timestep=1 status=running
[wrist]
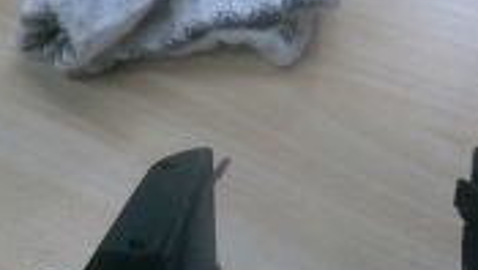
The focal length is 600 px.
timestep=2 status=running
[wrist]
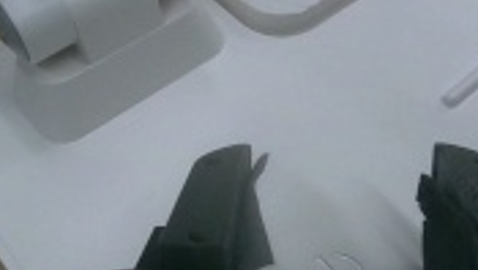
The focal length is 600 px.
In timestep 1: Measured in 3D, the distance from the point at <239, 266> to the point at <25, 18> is 9.2 cm.
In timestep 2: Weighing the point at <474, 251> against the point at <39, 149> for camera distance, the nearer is the point at <474, 251>.
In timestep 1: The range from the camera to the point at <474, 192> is 9.2 cm.
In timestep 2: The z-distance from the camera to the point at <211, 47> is 14.0 cm.
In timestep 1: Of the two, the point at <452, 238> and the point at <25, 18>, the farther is the point at <25, 18>.
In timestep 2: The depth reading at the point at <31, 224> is 11.7 cm.
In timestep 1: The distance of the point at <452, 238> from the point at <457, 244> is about 0.2 cm.
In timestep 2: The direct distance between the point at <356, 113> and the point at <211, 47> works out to 3.7 cm.
